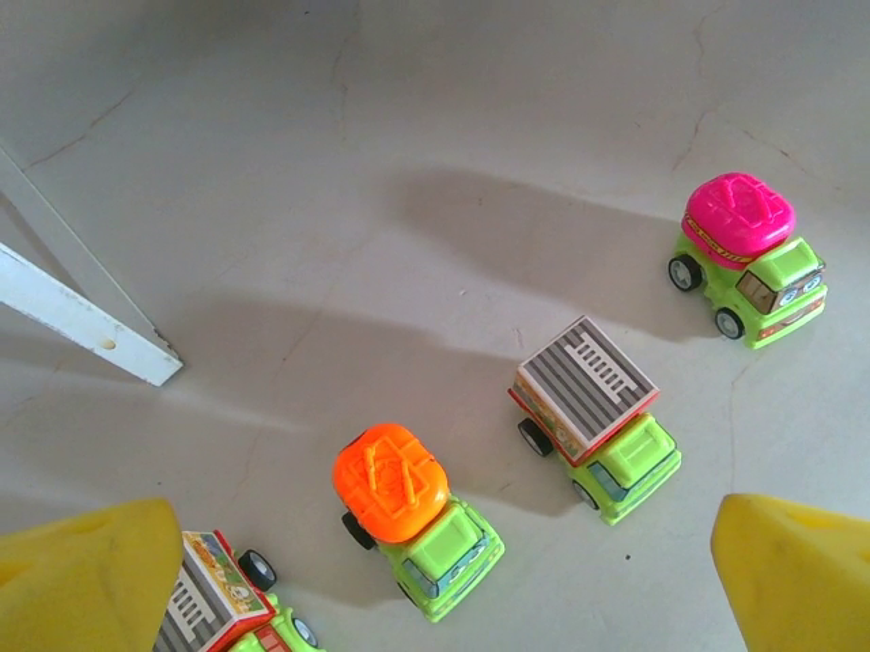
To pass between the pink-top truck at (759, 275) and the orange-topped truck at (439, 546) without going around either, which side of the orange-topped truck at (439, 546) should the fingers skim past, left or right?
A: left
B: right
B: right
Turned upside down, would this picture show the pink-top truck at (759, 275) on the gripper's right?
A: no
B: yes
A: no
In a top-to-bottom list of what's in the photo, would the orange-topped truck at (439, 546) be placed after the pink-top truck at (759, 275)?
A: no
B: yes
B: yes
